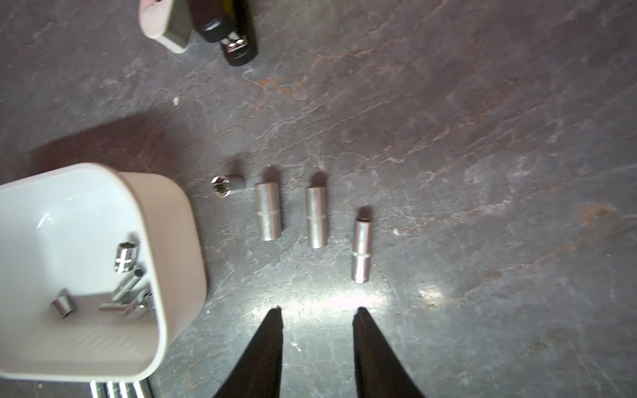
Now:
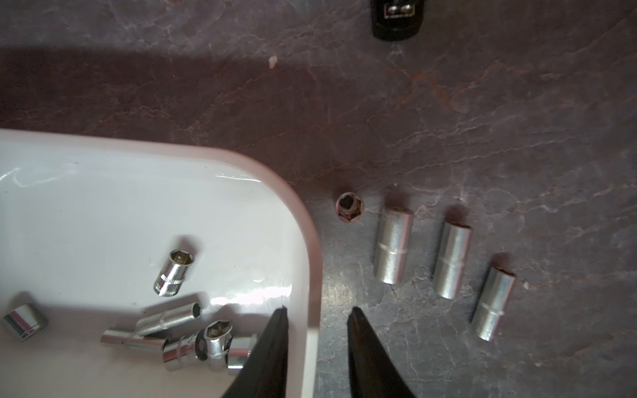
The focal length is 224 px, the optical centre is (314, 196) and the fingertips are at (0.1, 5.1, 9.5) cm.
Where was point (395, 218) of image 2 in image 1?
[259, 188]
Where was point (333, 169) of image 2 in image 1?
[225, 164]
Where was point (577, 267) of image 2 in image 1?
[439, 208]
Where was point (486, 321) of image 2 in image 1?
[357, 266]
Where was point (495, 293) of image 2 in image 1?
[358, 239]
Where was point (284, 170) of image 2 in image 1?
[195, 171]
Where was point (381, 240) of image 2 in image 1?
[258, 208]
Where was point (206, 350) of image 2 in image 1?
[148, 301]
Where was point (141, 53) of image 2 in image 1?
[108, 117]
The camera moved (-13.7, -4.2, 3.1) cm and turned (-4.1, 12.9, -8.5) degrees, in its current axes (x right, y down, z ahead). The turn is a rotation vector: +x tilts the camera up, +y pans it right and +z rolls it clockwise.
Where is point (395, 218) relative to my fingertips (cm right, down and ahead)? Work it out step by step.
Match in image 1: (259, 188)
Lens distortion: small
Corrected for the turn = (259, 188) rotated by (4.1, -12.9, 8.5) degrees = (204, 158)
Shift in x = 204 − 395 = -191 px
Pixels from centre = 204 − 314 = -110 px
Depth = (focal length × move right − pixels from centre × move ahead) / shift = (224 × (-13.7) − (-110) × 3.1) / (-191) = (-3068.8 − (-341)) / (-191) = -2727.8 / (-191) = 14.3 cm
Right of the camera = (x − centre x) × depth / focal length = (395 − 314) × 14.3 / 224 = 5.2 cm
Down from the camera = (y − centre y) × depth / focal length = (218 − 196) × 14.3 / 224 = 1.4 cm
Offset = (right, down, depth) − fingertips = (5.2, 1.4, 14.3) − (0.1, 5.1, 9.5) = (5.1, -3.7, 4.8) cm
Between the fingers? no
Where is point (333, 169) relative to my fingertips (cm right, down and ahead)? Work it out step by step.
Match in image 1: (225, 164)
Lens distortion: small
Corrected for the turn = (225, 164) rotated by (4.1, -12.9, 8.5) degrees = (166, 123)
Shift in x = 166 − 333 = -167 px
Pixels from centre = 166 − 314 = -148 px
Depth = (focal length × move right − pixels from centre × move ahead) / shift = (224 × (-13.7) − (-148) × 3.1) / (-167) = (-3068.8 − (-458.8)) / (-167) = -2610 / (-167) = 15.6 cm
Right of the camera ≈ 1.3 cm
Down from the camera ≈ -1.7 cm
Offset = (right, down, depth) − fingertips = (1.3, -1.7, 15.6) − (0.1, 5.1, 9.5) = (1.2, -6.8, 6.1) cm
Between the fingers? no
